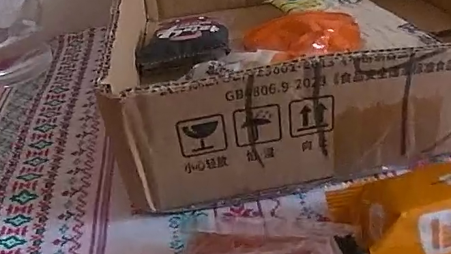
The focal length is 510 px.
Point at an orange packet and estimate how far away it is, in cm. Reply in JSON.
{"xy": [303, 33], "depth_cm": 31.6}
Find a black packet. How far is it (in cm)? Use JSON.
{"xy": [181, 44], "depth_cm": 30.2}
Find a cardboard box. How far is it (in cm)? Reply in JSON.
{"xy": [351, 114], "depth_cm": 22.1}
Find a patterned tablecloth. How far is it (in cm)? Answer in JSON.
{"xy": [9, 224], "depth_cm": 23.9}
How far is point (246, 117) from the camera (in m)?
0.211
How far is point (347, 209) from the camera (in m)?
0.217
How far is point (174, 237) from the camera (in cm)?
22.8
